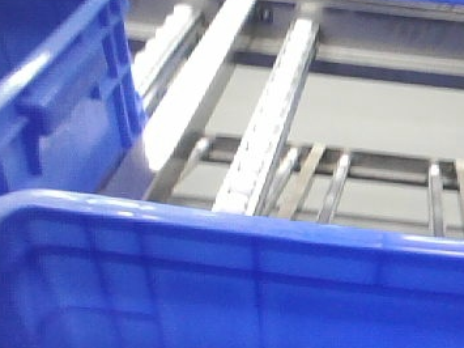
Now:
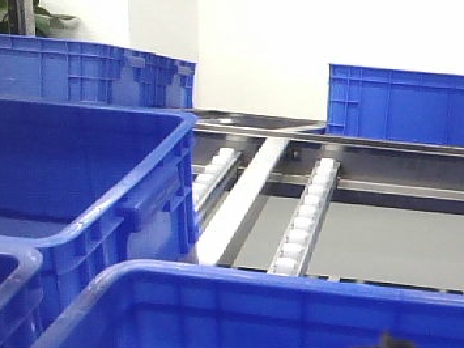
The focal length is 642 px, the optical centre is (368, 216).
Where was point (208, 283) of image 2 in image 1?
[125, 224]
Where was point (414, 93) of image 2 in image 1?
out of view
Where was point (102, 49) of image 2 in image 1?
out of view
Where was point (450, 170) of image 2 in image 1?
[448, 36]
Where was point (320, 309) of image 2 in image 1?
[278, 257]
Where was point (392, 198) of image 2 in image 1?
[380, 69]
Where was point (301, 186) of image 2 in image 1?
[272, 56]
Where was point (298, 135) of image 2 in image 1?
out of view
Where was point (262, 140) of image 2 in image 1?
out of view
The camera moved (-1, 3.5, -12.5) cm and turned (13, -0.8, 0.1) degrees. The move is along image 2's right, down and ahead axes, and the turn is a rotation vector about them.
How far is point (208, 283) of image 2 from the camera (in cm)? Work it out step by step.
Match in image 1: (125, 224)
Lens distortion: small
Corrected for the turn = (125, 224) rotated by (-13, 0.8, -0.1) degrees = (128, 373)
Disparity in y = 373 - 283 = 90 px
Pixels from centre = 373 - 216 = 157 px
Depth = (focal length * move down - pixels from centre * move ahead) / disparity = (642 * 3.5 - 157 * (-12.5)) / 90 = (2247 - (-1962.5)) / 90 = 4209.5 / 90 = 46.8 cm
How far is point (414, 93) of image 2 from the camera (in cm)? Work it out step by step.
Match in image 1: out of view, so can't triangulate
Depth by eye ≈ 146.1 cm
